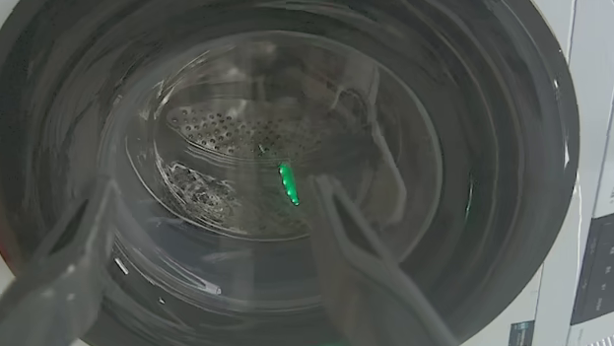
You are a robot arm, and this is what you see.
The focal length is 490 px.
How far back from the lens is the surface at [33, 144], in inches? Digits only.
14.8
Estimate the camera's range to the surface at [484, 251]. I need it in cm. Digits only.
46.3
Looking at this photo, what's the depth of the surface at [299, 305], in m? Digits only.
0.524
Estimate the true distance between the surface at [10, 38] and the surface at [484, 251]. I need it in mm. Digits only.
431
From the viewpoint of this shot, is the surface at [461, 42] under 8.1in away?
No
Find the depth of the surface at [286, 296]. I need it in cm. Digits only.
52.9
